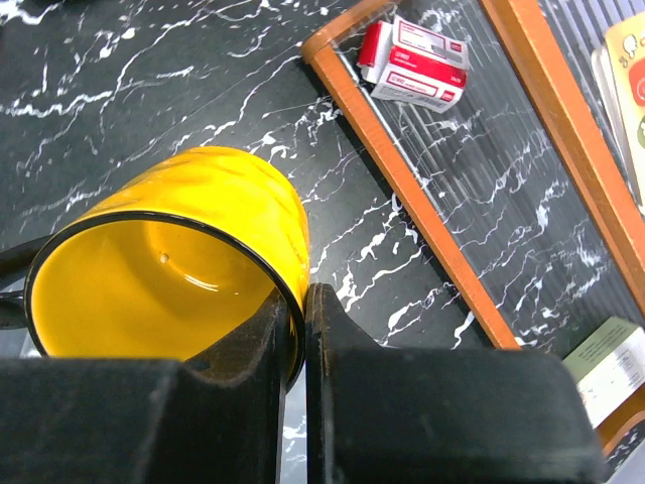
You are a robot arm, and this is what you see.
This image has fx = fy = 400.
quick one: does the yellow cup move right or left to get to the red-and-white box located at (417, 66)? right
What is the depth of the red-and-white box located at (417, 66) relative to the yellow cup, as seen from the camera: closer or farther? farther
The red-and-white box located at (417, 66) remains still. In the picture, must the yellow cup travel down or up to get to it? up
